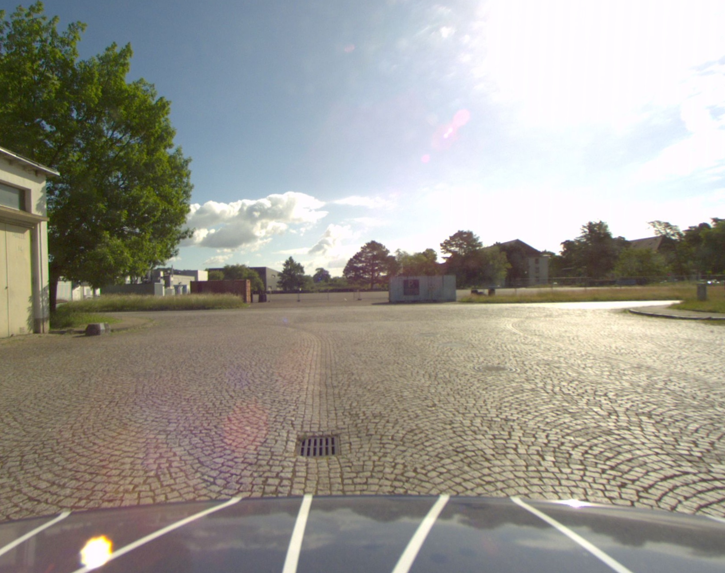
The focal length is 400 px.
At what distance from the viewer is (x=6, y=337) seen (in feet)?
35.7

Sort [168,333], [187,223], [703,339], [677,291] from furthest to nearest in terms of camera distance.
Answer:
1. [677,291]
2. [187,223]
3. [168,333]
4. [703,339]

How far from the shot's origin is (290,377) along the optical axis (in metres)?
7.48

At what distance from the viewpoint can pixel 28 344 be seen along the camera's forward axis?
1086 cm

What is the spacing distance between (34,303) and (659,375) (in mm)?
16798

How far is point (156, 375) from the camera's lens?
719 centimetres

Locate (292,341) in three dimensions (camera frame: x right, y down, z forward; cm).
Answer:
(-225, 169, 1224)

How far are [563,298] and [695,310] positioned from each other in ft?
58.2

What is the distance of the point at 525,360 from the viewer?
359 inches

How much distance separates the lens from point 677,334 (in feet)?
43.6

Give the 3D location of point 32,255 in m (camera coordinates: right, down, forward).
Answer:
(-11.08, -1.04, 12.13)

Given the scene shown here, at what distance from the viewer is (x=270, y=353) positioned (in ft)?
32.8

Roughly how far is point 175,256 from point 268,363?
48.9ft

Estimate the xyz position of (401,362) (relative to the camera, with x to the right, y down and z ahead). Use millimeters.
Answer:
(756, 1644, 8868)

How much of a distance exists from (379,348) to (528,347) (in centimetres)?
382

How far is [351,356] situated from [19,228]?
11302 mm

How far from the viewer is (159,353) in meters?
9.63

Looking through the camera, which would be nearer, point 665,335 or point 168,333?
point 665,335

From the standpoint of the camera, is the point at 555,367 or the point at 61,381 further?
the point at 555,367

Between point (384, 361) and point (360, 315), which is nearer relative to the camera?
point (384, 361)

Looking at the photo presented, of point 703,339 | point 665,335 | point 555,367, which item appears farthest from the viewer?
point 665,335

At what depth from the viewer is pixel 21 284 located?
11.6 m

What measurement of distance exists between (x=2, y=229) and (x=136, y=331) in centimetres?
586
